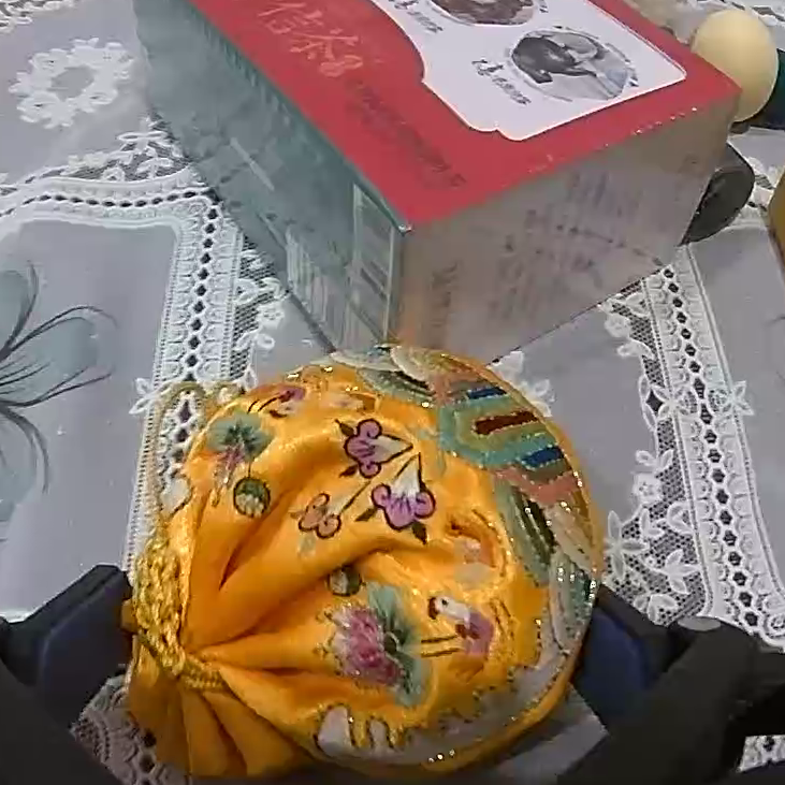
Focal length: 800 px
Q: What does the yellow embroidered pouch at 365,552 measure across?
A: 6.8 centimetres
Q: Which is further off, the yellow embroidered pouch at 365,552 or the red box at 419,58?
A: the red box
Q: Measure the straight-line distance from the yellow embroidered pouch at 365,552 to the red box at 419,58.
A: 10.3 centimetres
